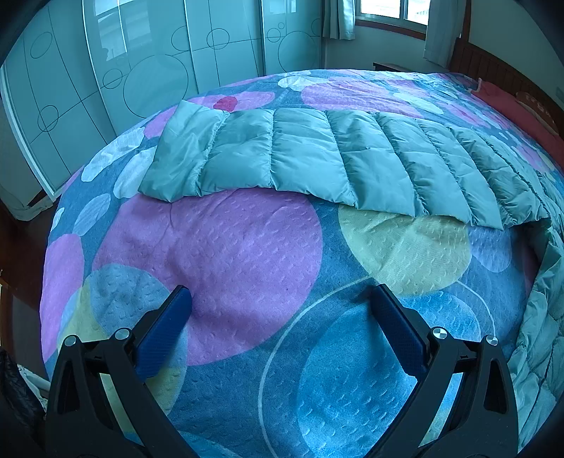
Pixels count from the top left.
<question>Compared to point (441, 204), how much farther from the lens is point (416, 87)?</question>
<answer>0.277 m.</answer>
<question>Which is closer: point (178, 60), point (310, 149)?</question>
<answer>Point (310, 149).</answer>
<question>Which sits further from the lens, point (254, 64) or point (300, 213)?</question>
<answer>Point (254, 64).</answer>
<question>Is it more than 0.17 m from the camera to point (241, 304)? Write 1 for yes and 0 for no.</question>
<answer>0</answer>
